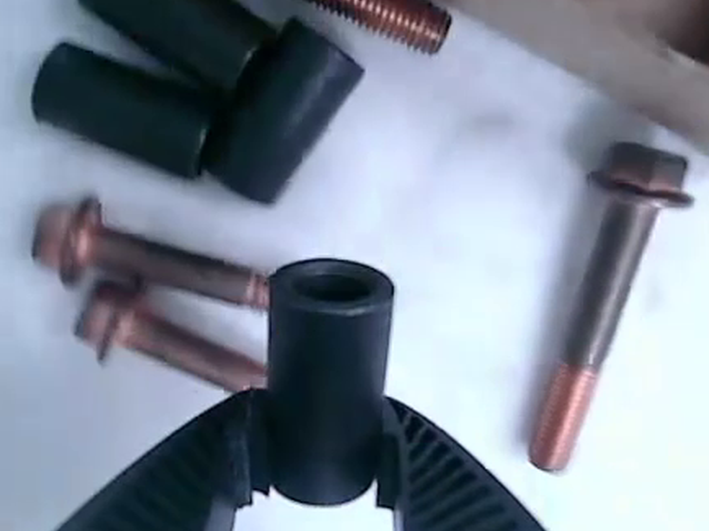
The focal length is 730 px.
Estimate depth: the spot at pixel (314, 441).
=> 4.8 inches
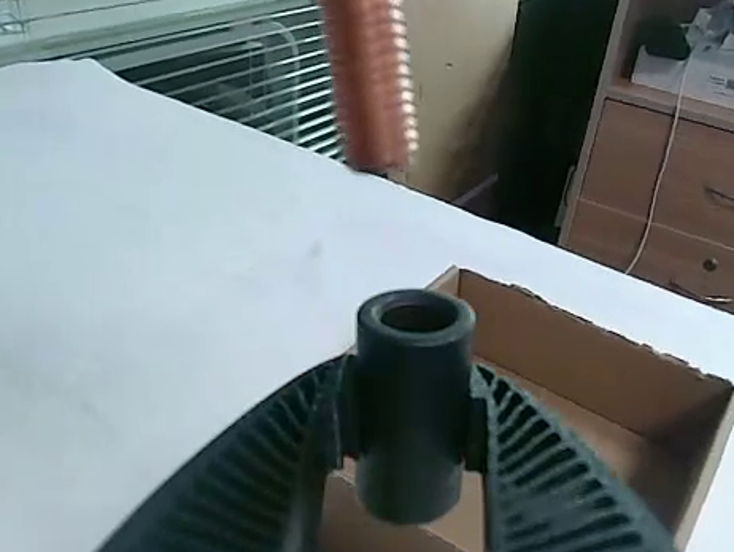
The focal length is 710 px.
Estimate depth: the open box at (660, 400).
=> 13.4 inches
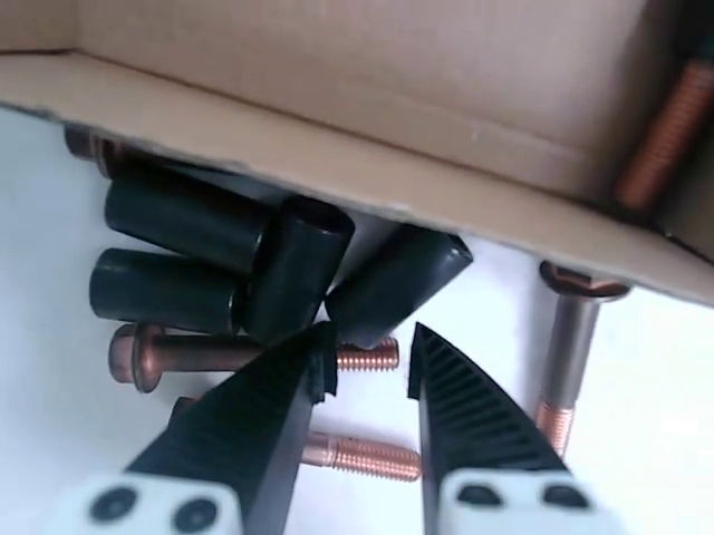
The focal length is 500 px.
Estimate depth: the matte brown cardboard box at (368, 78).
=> 4.3 inches
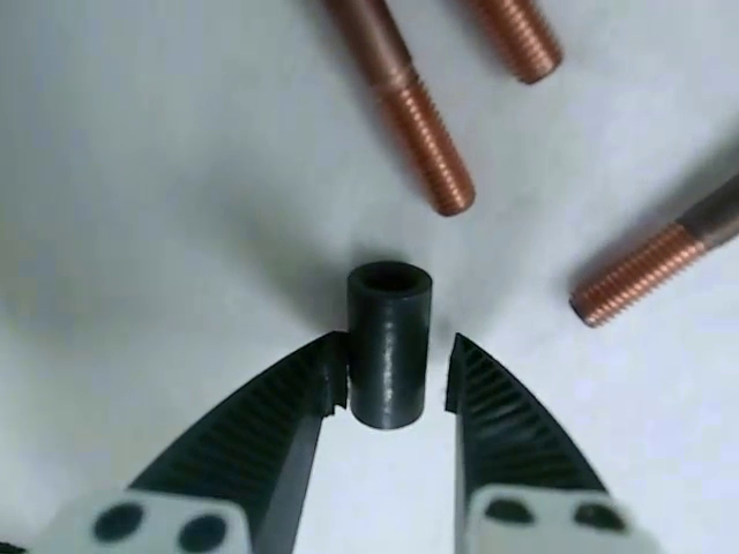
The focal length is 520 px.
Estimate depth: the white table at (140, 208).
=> 4.8 inches
